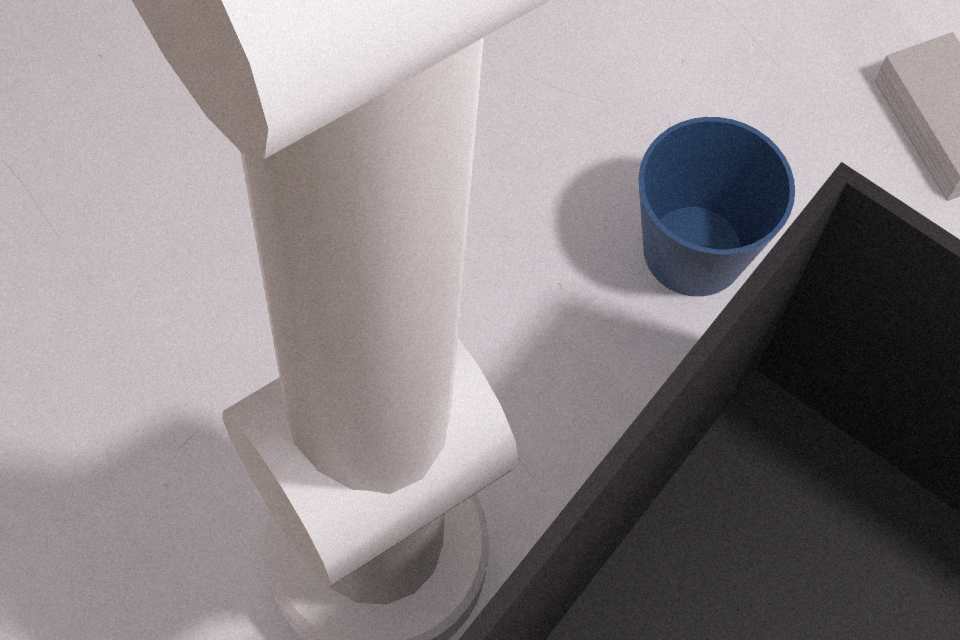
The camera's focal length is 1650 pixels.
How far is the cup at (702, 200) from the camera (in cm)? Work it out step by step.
Real size ≈ 9.8 cm
Edges: (647, 262), (763, 134)
Size in the image = √((763 − 647)² + (262 − 134)²) = 173 px
Distance from the camera = focal length × real size / size in the image = 1650 × 9.8 / 173 = 93.5 cm
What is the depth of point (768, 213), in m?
0.93
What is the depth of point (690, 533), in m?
0.90
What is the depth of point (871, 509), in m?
0.91
